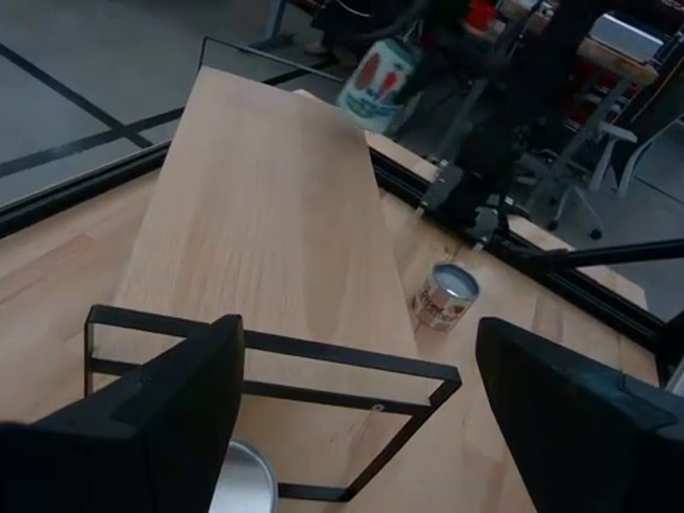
Please determine whether the spot at 324,185 is closer to the camera than the spot at 43,64. Answer yes or no. yes
Between the spot at 71,197 and the spot at 317,335, which is further from where the shot was taken? Answer in a sentence. The spot at 71,197, it's more distant.
So how far is the spot at 43,64 from the spot at 364,213? Answer in a sentence. It's about 2.550m.
